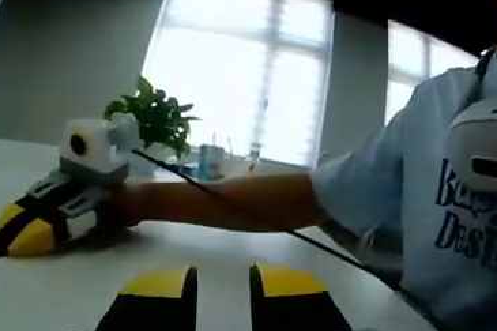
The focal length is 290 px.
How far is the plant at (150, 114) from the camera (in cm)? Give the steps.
Physical size ≈ 29.7 cm
Edges: (120, 98), (187, 135)
Size in the image = √((187 − 120)² + (135 − 98)²) = 77 px
Depth = focal length × physical size / size in the image = 290 × 29.7 / 77 = 111.9 cm
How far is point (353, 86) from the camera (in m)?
2.395
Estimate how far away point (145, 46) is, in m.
2.559
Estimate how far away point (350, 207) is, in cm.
35.2
